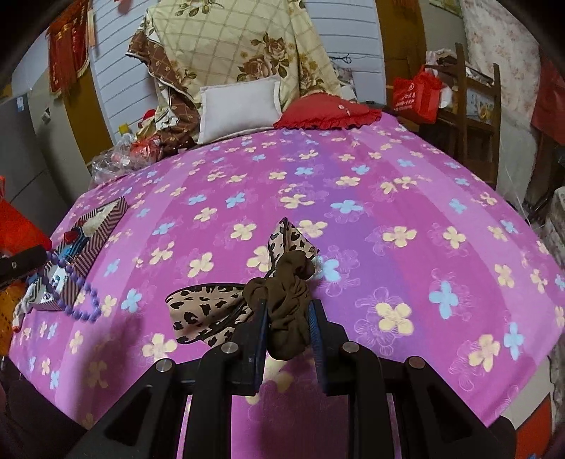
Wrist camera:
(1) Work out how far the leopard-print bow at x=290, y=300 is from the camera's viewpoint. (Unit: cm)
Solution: 11.6
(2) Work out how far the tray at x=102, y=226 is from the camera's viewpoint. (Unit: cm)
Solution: 35.6
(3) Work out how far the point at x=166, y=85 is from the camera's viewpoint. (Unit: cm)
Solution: 72.6
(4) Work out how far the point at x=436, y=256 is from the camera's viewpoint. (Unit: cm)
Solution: 21.5
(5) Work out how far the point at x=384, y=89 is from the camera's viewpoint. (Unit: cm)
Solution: 95.4
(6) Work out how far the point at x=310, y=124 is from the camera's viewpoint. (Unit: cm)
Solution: 65.0
